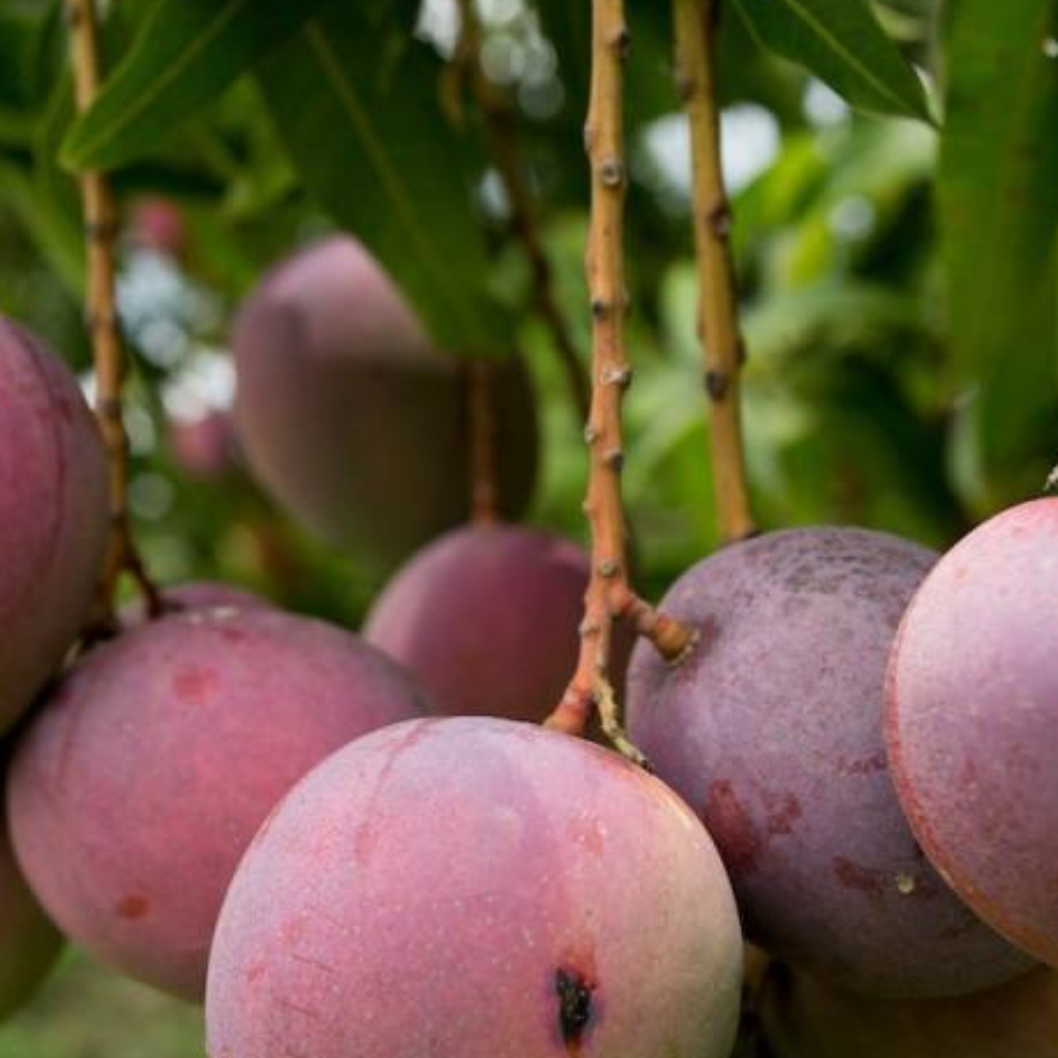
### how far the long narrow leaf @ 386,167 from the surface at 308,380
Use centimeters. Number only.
8.7

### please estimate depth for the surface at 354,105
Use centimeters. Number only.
60.7

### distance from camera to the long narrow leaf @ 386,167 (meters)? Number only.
0.614

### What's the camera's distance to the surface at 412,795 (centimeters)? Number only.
39.7

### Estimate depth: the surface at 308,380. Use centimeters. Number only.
68.8

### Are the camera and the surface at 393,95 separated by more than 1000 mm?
no

